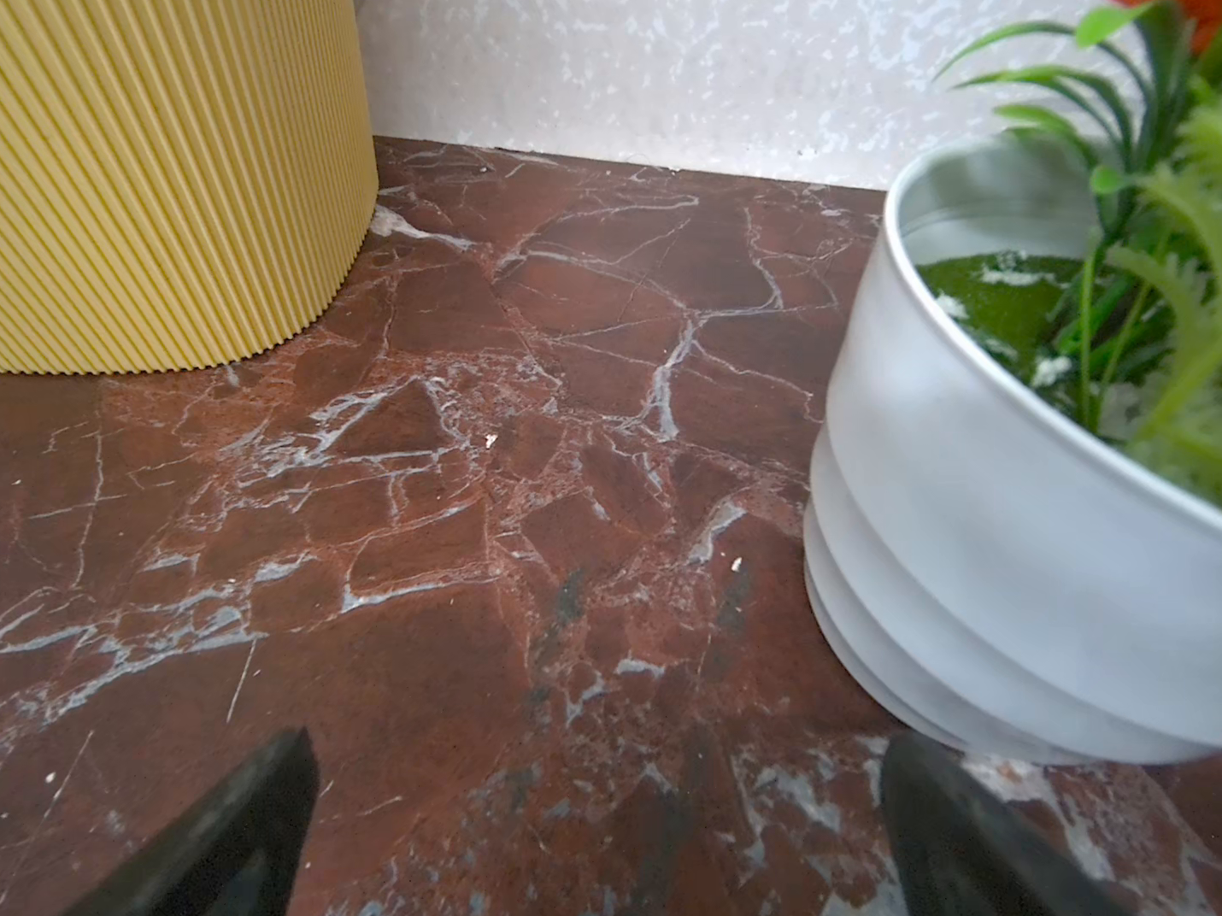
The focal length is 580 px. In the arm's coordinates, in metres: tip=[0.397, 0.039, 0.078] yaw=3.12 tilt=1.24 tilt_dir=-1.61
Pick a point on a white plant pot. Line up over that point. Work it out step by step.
White plant pot: at (1064, 614)
Going straight down, the gripper lands at: (570, 853)
Error right in the image ≈ 0.080 m
Error up in the image ≈ 0.017 m
Image right, in the arm's axes = (cos(yaw), sin(yaw)) = (cos(3.12), sin(3.12)) = (-1.000, 0.022)
Image up, in the arm's axes = (-sin(yaw), cos(yaw)) = (-0.022, -1.000)
Move = error right × image right + error up × image up = 0.080 × (-1.000, 0.022) + 0.017 × (-0.022, -1.000) = (-0.080, -0.015) m
Target = tip + move = (0.397, 0.039) + (-0.080, -0.015) = (0.317, 0.024) m
Length of the move = √((-0.080)² + (-0.015)²) = 0.081 m
Already lined up (within 0.02 m)? 0.081 ≥ 0.02, so no
